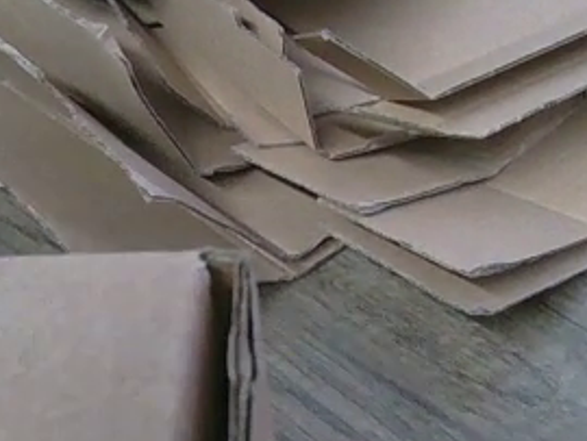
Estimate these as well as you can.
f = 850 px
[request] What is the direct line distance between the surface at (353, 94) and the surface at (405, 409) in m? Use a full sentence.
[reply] The surface at (353, 94) and the surface at (405, 409) are 0.102 m apart.
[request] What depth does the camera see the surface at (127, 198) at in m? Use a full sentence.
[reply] The estimated depth of the surface at (127, 198) from the camera is 0.244 m.
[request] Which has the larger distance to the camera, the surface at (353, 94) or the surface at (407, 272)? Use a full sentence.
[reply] Comparing the surface at (407, 272) and the surface at (353, 94), the more distant object is the surface at (353, 94).
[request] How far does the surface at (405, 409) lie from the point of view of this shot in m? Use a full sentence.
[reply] The photo places the surface at (405, 409) at a depth of 0.213 m.
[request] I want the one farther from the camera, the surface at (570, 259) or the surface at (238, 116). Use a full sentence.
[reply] Of the surface at (570, 259) and the surface at (238, 116), the more remote from the camera is the surface at (238, 116).
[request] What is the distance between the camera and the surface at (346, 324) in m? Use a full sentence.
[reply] The distance between the camera and the surface at (346, 324) comes out to 0.236 m.
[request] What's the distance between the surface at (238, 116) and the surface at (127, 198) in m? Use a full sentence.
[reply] The distance from the surface at (238, 116) to the surface at (127, 198) is 0.054 m.
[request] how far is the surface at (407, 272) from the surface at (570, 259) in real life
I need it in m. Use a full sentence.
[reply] distance from the surface at (570, 259) to the surface at (407, 272) is roughly 0.048 m
